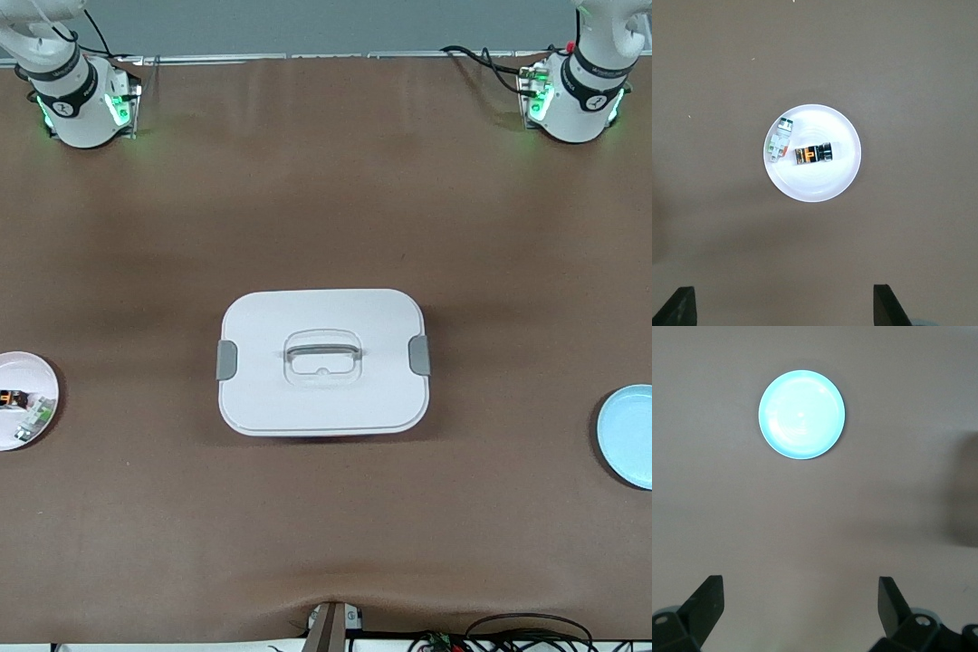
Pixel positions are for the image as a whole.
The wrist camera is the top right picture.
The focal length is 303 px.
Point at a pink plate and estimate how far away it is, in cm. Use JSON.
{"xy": [814, 188], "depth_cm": 59.5}
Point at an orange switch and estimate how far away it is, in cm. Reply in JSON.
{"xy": [814, 153], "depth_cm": 55.4}
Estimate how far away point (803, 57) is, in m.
0.566
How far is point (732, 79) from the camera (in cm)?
57.9
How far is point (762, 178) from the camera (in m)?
0.601
